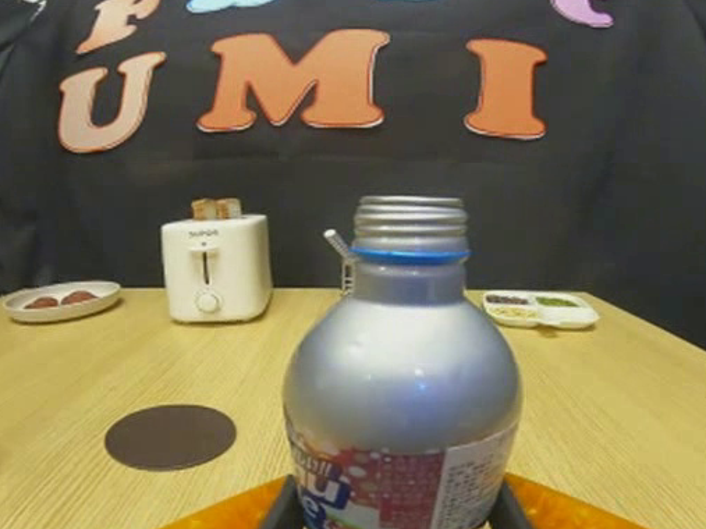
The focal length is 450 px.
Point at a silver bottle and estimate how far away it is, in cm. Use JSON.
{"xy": [398, 390], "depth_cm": 10.2}
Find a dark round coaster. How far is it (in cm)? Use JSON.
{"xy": [170, 437], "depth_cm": 28.3}
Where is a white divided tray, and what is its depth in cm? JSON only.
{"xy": [539, 309], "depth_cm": 58.0}
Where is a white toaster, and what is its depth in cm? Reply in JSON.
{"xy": [217, 266], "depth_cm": 52.8}
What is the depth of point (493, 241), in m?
0.805
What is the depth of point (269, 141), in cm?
76.8
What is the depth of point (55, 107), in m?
0.742
